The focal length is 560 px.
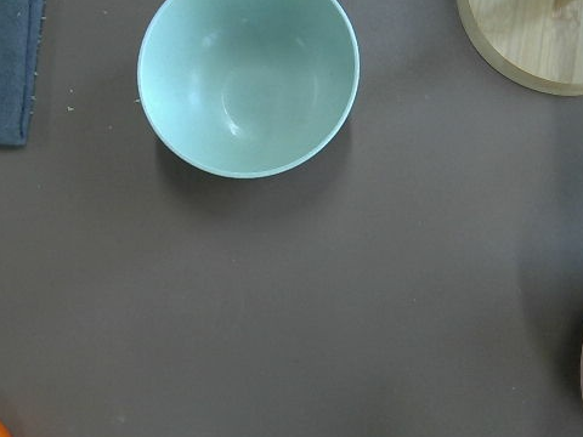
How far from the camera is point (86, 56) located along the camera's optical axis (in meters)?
0.407

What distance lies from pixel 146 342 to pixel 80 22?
0.771 ft

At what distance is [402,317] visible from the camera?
37.1 centimetres

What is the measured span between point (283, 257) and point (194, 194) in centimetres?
7.6

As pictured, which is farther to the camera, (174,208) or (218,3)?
(174,208)

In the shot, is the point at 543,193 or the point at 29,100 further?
the point at 29,100

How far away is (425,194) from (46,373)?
0.285 meters

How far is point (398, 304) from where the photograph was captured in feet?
1.220

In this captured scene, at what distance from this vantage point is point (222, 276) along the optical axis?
1.265ft

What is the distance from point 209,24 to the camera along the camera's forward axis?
367 mm

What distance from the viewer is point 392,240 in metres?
0.375

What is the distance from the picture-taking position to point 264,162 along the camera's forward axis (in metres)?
0.359

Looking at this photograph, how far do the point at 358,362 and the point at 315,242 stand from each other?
3.31 inches

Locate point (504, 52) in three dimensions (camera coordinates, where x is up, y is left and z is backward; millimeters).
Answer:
(110, -142, -366)

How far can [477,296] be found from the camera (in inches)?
14.44

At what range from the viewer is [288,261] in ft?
1.252

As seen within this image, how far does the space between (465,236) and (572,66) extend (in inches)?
5.20

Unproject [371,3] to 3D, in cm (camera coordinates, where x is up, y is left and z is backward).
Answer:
(15.2, -5.6, -38.9)

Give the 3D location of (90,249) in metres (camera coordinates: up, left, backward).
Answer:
(-0.021, 0.140, -0.396)

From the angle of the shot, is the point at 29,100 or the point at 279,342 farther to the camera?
the point at 29,100

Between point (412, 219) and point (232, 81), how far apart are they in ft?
0.507
